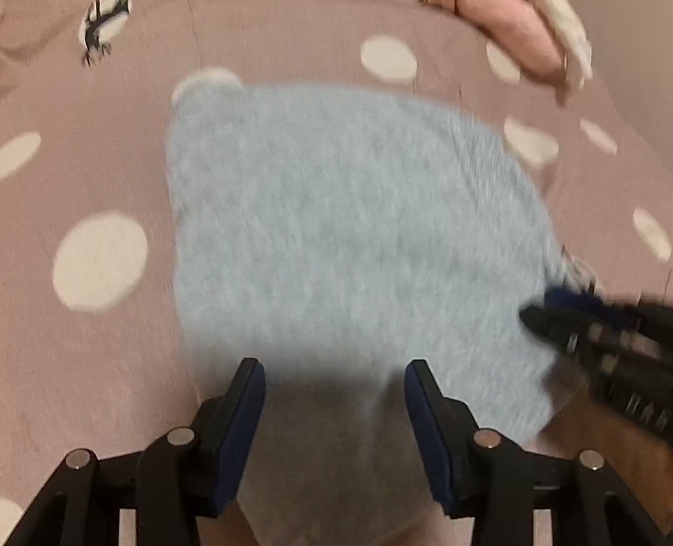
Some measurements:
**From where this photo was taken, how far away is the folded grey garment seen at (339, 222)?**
Approx. 16.1 cm

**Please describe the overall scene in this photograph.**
A piece of plain, soft fabric lies spread on a larger cloth patterned with spots. Two dark gripper jaws extend into view from the bottom edge, and another dark mechanical device reaches in from the right. The image is somewhat blurred.

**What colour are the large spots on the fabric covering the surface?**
Cream or off-white.

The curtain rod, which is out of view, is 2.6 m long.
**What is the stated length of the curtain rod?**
2.6 m.

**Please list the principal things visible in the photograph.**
The photograph shows a piece of soft fabric, a spotted cloth, the jaws of a gripper at the lower edge, and part of another dark mechanical device at the right.

